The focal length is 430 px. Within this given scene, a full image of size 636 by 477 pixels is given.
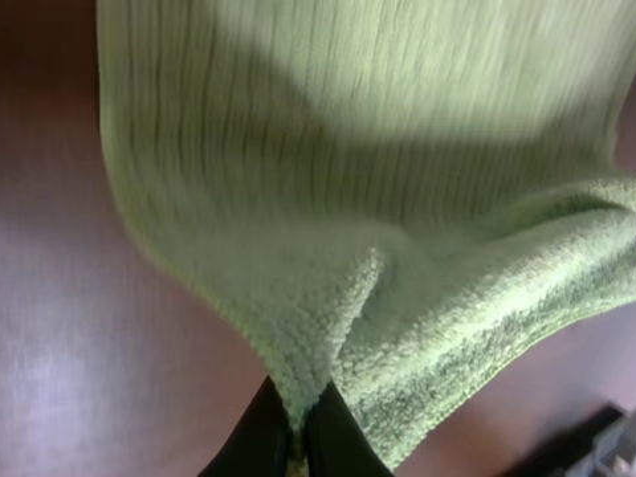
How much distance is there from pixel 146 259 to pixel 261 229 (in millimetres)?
40

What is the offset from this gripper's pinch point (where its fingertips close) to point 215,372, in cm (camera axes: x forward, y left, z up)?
(8.1, 3.6, -2.2)

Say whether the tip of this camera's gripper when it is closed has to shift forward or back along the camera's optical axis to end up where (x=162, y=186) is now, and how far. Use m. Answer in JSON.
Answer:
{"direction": "forward", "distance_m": 0.037}

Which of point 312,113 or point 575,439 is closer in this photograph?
point 312,113

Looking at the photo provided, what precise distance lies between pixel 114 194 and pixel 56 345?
0.05 metres

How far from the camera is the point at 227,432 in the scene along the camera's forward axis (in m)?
0.19

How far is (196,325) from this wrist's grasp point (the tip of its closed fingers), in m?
0.08

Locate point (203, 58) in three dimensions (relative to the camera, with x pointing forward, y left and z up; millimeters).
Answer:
(123, 34, 52)

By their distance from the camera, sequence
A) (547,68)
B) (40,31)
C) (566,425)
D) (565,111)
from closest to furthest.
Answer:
(40,31) → (547,68) → (565,111) → (566,425)

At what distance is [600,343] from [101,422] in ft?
1.59

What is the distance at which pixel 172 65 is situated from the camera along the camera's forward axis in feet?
0.39

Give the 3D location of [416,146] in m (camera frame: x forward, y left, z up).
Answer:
(0.188, -0.042, 0.040)

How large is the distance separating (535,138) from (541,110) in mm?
14

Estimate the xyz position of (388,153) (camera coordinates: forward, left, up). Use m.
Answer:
(0.180, -0.029, 0.035)

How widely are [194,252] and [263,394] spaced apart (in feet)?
0.23

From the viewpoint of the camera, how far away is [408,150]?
186 mm

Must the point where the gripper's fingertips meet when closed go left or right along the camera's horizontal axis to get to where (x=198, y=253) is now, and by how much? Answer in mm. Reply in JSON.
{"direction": "left", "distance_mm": 33}

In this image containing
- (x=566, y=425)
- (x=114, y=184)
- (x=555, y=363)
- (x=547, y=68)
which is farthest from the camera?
(x=566, y=425)

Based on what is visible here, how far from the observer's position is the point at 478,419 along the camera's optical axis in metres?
0.35

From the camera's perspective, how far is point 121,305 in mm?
142

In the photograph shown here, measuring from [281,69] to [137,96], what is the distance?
0.05 meters

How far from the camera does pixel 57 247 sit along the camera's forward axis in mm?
123

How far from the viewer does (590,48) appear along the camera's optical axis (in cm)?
24.2

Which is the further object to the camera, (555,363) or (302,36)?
(555,363)

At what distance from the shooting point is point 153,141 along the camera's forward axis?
0.13 m

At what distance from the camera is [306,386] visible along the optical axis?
3.12 inches

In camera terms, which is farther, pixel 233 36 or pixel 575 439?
pixel 575 439
